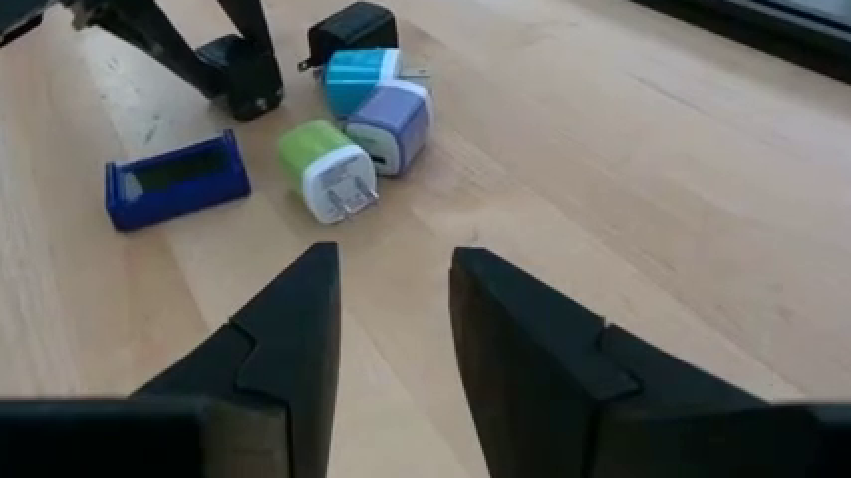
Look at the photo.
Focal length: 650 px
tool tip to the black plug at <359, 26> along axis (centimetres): 24.8
